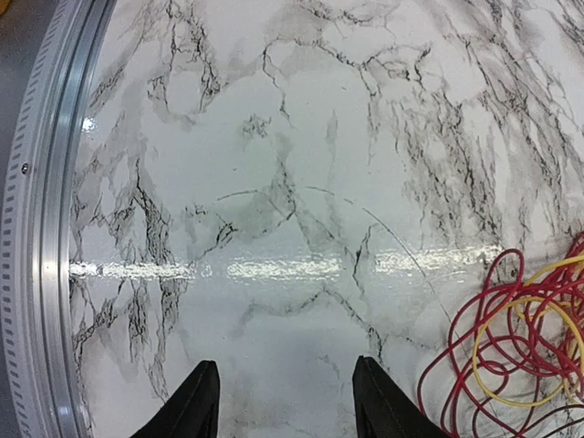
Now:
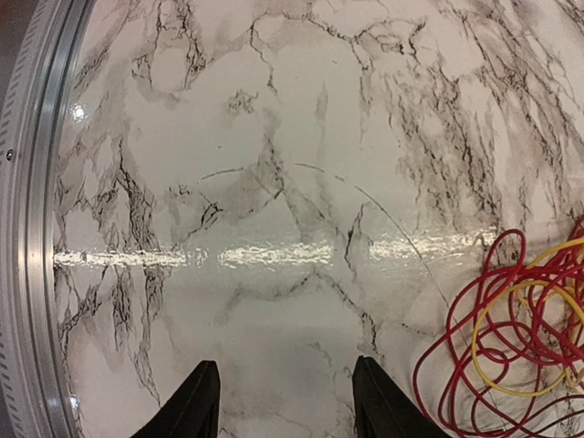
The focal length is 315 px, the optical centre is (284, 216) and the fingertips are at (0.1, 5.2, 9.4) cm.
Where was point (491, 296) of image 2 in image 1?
[491, 312]
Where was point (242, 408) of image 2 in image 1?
[253, 418]
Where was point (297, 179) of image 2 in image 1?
[309, 201]
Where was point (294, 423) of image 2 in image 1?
[303, 432]
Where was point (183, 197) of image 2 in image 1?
[199, 217]
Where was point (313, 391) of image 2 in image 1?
[321, 402]
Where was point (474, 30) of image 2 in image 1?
[476, 55]
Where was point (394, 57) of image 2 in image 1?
[400, 83]
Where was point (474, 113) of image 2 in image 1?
[476, 137]
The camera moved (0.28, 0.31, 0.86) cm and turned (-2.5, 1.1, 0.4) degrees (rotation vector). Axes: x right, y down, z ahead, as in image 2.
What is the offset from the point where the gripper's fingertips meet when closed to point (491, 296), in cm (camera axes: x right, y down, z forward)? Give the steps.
Match in image 1: (491, 312)
Lens distortion: too large to triangulate
Depth by eye ≈ 11.1 cm
Right of the camera ≈ 8.8 cm
Down from the camera ≈ 3.4 cm
Offset = (right, down, depth) - fingertips = (8.8, 3.4, 11.1) - (0.1, 5.2, 9.4) = (8.7, -1.8, 1.7) cm
Between the fingers? no
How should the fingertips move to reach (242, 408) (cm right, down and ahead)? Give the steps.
Match in image 1: (253, 418)
Lens distortion: too large to triangulate
Depth by eye ≈ 13.9 cm
Right of the camera ≈ -2.2 cm
Down from the camera ≈ 9.7 cm
Offset = (right, down, depth) - fingertips = (-2.2, 9.7, 13.9) - (0.1, 5.2, 9.4) = (-2.3, 4.5, 4.5) cm
Between the fingers? no
